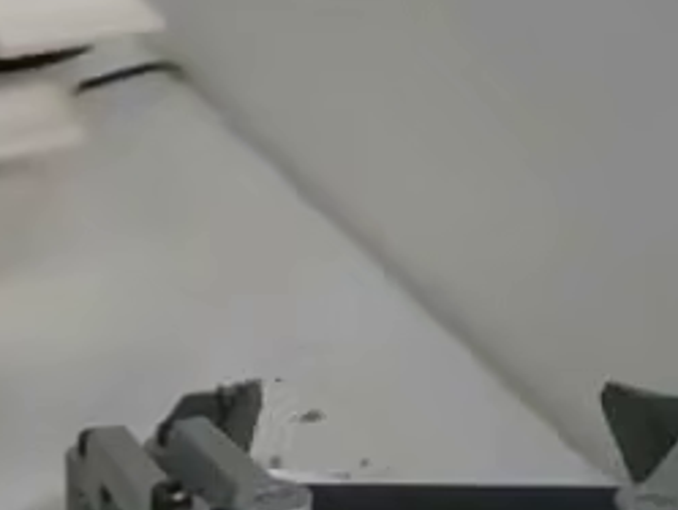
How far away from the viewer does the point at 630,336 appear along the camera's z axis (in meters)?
0.536

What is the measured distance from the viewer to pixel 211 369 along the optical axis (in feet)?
1.583

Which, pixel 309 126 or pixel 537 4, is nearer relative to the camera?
pixel 537 4

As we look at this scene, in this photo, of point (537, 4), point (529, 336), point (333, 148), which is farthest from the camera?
point (333, 148)

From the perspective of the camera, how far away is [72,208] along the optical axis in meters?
0.516

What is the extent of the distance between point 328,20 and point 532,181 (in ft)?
0.627

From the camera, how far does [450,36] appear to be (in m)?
0.560

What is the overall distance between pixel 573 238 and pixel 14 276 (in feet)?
1.045

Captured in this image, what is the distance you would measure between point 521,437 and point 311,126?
26.8 cm

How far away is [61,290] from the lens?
0.475 metres

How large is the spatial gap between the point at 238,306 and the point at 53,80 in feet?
0.590

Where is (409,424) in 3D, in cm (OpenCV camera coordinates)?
(4.1, 9.6, 51.7)

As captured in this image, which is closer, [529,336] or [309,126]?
[529,336]

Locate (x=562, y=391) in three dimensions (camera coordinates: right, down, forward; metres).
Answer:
(0.145, 0.087, 0.577)

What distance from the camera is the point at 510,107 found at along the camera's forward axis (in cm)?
54.4

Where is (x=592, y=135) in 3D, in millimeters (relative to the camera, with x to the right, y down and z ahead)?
(149, -70, 511)

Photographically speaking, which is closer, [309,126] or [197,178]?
[197,178]

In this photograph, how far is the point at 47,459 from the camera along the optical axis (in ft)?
1.342

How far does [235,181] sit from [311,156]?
8.3cm

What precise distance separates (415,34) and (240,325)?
0.222 meters

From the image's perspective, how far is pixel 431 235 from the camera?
612 millimetres

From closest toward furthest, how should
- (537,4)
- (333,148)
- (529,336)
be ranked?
(537,4), (529,336), (333,148)

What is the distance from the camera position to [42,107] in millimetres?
389
